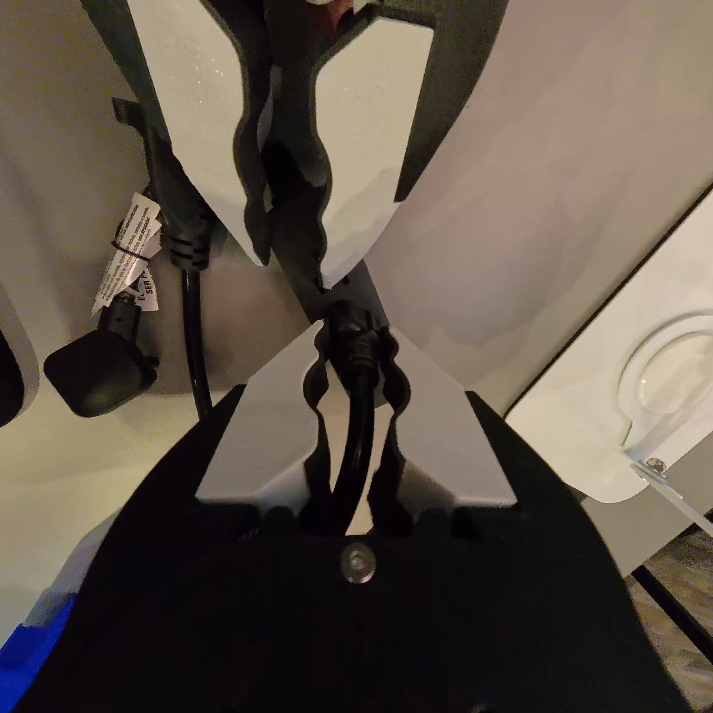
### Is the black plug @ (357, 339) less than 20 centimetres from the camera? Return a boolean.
True

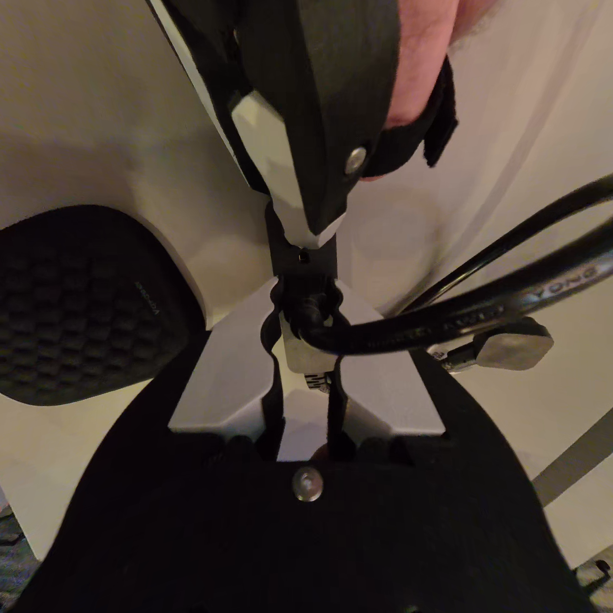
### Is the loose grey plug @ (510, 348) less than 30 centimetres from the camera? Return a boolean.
True

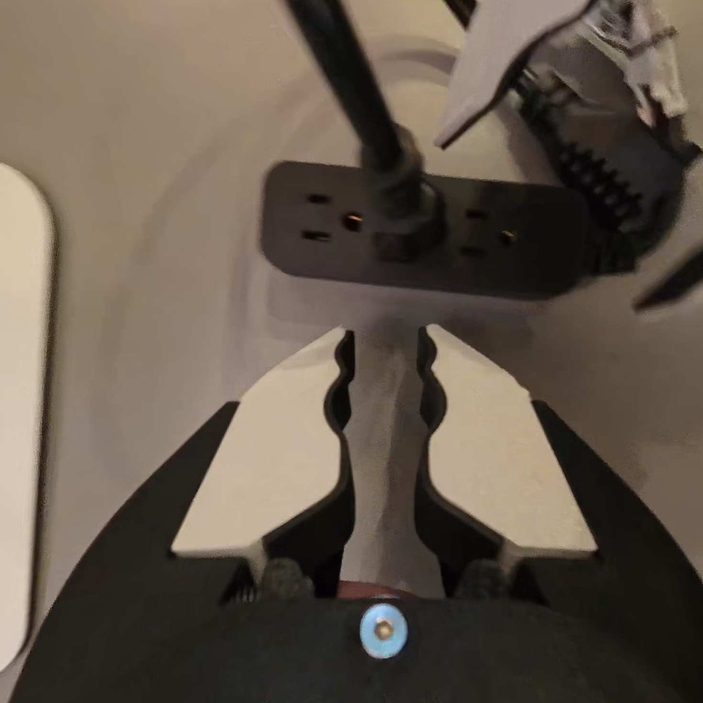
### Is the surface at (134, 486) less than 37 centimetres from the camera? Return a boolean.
True

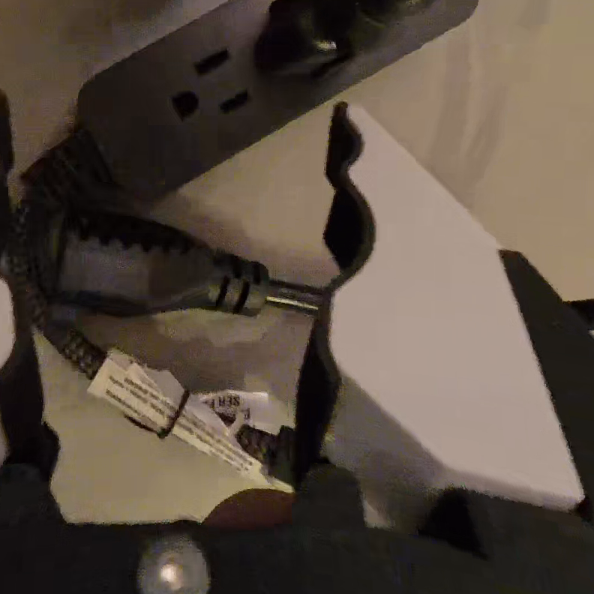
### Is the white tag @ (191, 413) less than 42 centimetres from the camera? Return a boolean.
True

